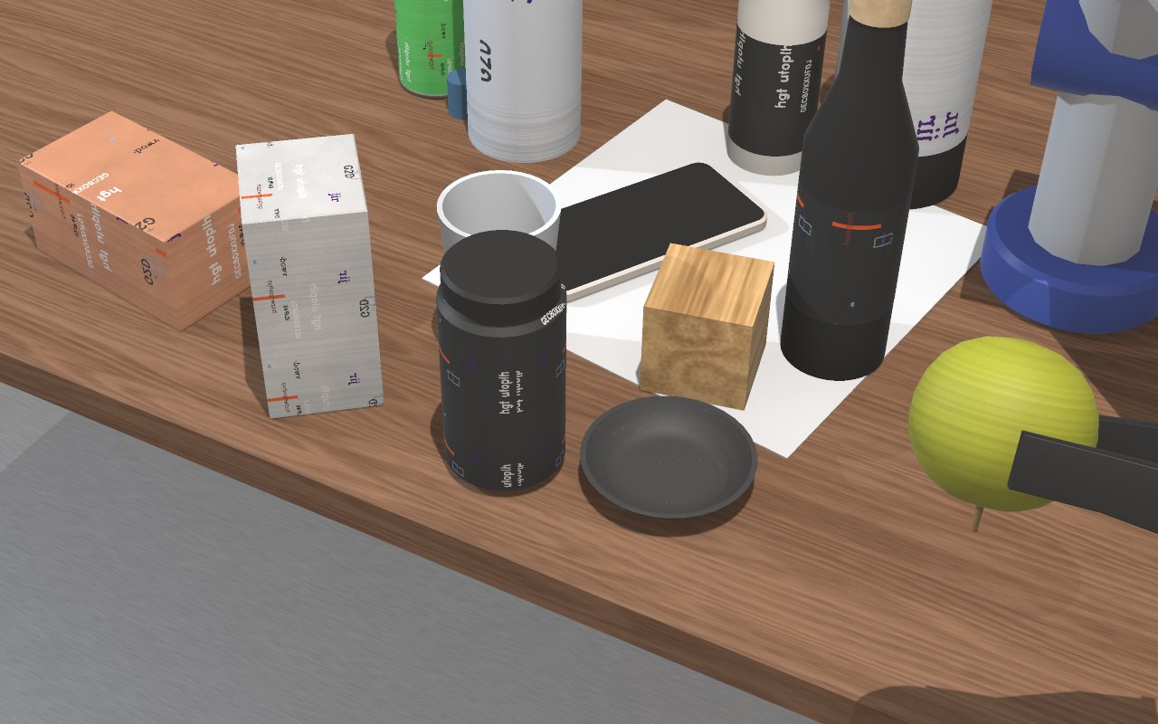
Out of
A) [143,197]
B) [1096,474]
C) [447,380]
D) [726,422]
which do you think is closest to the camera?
[1096,474]

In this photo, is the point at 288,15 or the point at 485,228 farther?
the point at 288,15

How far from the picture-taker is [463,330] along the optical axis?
0.81m

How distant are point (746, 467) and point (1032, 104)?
1.455 ft

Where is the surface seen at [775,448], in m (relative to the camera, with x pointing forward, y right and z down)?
(0.907, 0.105, 0.046)

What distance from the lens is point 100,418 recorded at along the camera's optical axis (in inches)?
37.55

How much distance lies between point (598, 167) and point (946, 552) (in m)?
0.38

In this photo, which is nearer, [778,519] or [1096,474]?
[1096,474]

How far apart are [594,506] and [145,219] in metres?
0.30

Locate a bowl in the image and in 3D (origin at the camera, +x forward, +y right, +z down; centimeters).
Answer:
(669, 457), at (89.6, 4.8, 5.0)

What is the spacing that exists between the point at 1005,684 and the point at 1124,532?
0.416 feet

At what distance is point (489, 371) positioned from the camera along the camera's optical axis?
0.82 metres

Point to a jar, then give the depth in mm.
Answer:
[502,359], 815 mm

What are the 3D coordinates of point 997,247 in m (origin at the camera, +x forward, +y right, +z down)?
(0.993, 0.245, -0.067)

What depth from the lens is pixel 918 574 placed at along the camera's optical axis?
84.0 centimetres

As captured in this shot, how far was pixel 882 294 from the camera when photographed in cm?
91.7

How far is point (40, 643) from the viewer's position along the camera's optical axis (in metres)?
1.87

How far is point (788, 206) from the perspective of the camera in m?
1.08

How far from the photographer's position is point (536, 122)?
1095 millimetres
